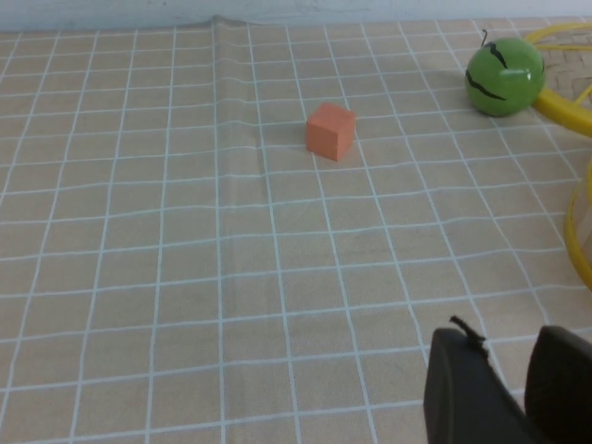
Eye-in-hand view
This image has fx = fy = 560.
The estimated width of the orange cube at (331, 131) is 4.9 centimeters.
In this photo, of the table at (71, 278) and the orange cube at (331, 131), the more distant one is the orange cube.
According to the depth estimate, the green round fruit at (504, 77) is 53.6 centimeters from the camera.
